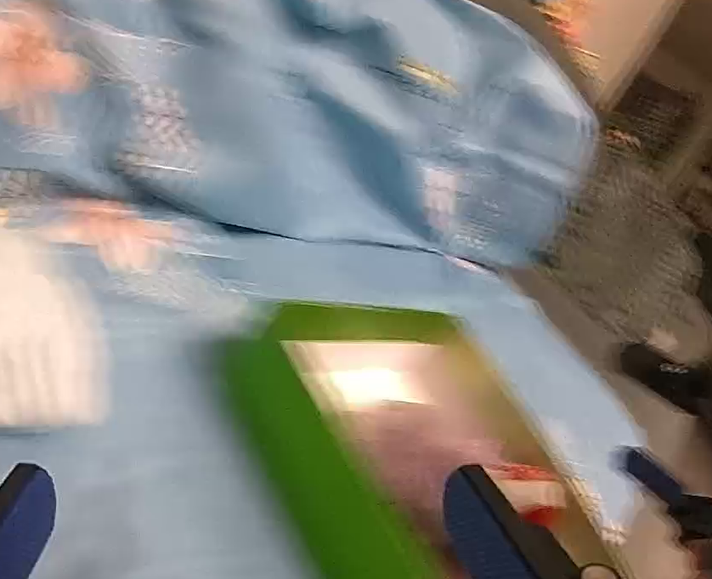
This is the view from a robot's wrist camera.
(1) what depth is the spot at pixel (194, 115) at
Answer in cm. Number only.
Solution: 37.4
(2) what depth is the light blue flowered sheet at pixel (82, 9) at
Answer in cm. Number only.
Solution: 27.3
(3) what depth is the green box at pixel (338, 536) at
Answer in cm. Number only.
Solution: 23.5
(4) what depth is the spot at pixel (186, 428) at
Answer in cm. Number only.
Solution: 27.3
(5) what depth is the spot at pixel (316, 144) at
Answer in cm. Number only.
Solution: 51.1
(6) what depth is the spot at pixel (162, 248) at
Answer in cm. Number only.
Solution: 37.6
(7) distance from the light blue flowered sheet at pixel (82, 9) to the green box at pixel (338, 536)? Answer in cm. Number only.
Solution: 35.1
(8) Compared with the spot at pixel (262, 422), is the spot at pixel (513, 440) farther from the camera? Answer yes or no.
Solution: yes
